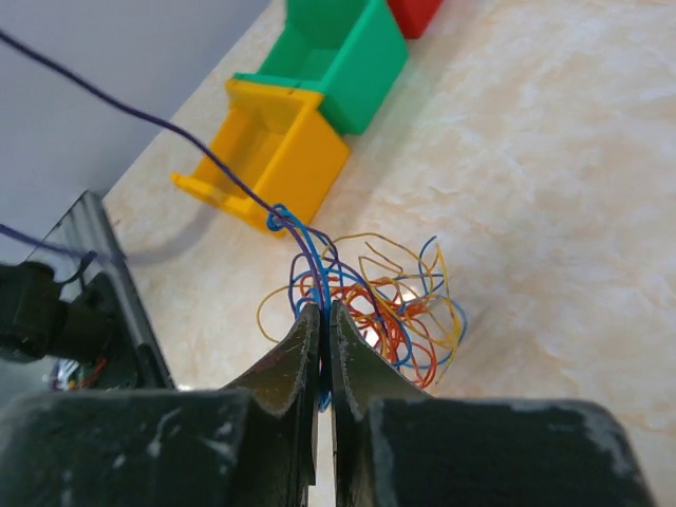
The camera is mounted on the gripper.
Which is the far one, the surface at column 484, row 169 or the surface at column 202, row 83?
The surface at column 202, row 83.
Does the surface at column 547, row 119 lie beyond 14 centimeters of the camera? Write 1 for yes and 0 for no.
1
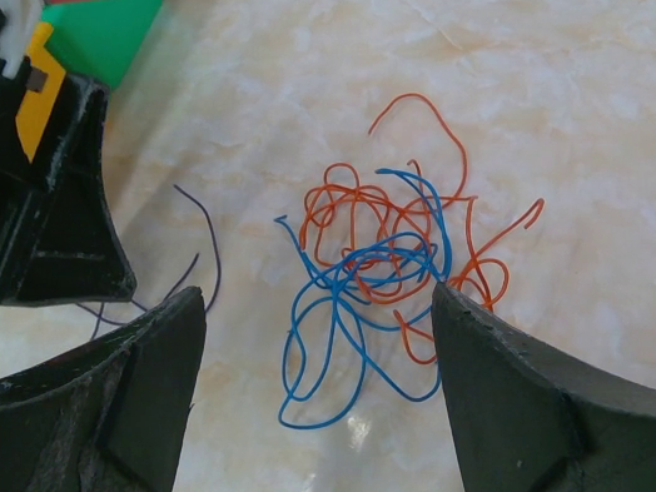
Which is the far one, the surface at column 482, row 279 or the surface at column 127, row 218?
The surface at column 127, row 218.
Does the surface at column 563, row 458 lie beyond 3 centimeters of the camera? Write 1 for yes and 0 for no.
1
